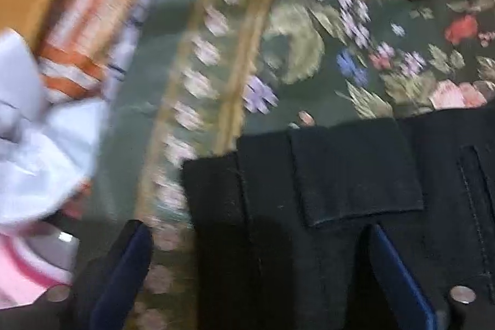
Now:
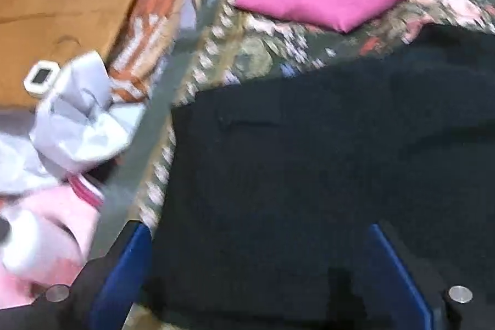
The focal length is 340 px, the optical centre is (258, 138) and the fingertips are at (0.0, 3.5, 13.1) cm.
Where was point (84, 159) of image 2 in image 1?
[12, 219]
